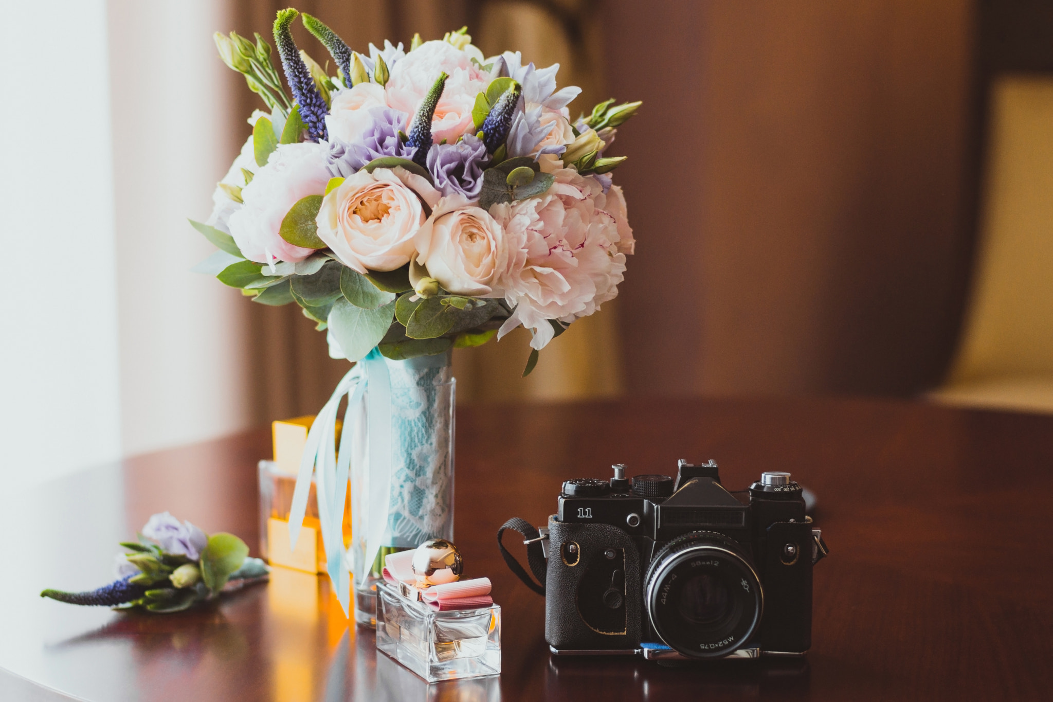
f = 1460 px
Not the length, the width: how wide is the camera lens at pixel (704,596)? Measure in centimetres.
The camera lens at pixel (704,596) is roughly 6.3 centimeters across.

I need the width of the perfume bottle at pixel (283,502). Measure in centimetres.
The perfume bottle at pixel (283,502) has a width of 5.6 centimeters.

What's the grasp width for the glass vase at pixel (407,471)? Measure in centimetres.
The real-world width of the glass vase at pixel (407,471) is close to 5.8 centimeters.

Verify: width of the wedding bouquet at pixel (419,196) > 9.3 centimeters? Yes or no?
yes

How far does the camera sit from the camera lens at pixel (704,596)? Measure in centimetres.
By my estimate, the camera lens at pixel (704,596) is 74.2 centimeters from the camera.

